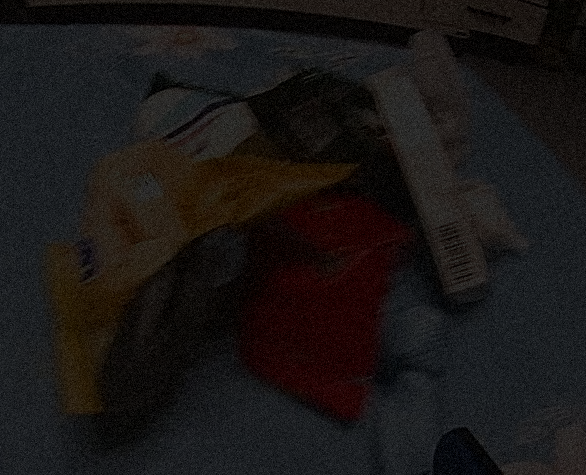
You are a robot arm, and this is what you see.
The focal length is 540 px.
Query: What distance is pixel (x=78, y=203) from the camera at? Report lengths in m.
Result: 0.305
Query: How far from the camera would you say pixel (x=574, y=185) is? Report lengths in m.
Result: 0.451
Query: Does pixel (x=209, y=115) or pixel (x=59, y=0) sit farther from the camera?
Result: pixel (x=59, y=0)
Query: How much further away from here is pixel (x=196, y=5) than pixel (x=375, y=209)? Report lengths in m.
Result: 1.476
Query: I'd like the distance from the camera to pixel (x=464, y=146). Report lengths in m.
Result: 0.337
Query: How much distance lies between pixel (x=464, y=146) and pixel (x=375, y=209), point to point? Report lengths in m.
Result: 0.090
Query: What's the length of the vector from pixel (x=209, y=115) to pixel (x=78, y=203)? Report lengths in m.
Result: 0.095
